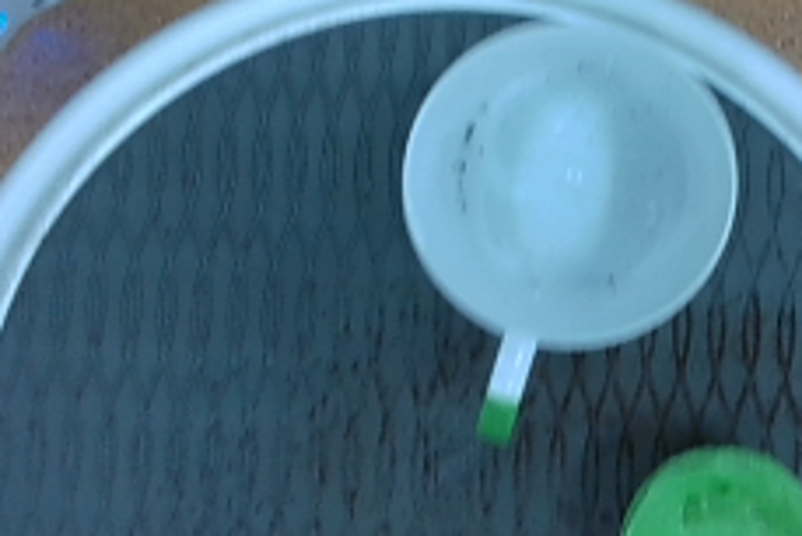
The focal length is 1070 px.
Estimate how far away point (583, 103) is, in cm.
30.0
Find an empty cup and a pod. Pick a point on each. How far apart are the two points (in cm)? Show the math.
Empty cup: pixel (572, 183), depth ≈ 30.1 cm
Pod: pixel (730, 516), depth ≈ 27.4 cm
Offset across the image ≈ 9.3 cm
Depth offset = 30.1 − 27.4 = 2.7 cm
Straight-line distance = √(offset across the image² + depth offset²) = √(9.3² + 2.7²) = 9.7 cm
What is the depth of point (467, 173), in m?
0.302
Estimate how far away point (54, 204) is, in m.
0.309
